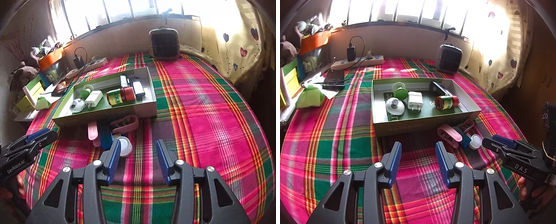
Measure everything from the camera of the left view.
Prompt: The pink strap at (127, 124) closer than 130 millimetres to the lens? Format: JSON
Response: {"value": false}

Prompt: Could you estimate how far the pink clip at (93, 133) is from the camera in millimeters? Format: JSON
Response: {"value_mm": 160}

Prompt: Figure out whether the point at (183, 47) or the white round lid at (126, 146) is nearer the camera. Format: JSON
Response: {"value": "white round lid at (126, 146)"}

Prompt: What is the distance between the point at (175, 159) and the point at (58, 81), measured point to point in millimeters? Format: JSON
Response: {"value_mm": 775}

